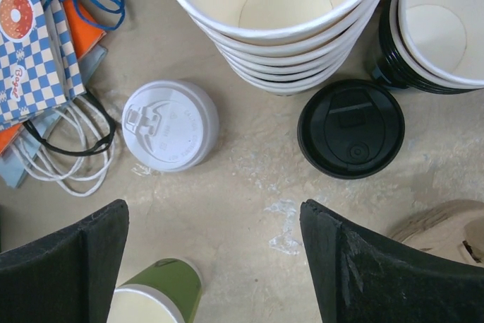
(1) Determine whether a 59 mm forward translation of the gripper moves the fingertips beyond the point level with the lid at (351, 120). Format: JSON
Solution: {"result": false}
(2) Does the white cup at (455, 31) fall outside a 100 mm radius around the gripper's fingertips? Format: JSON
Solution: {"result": true}
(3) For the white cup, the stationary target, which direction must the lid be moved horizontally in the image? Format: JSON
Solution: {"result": "right"}
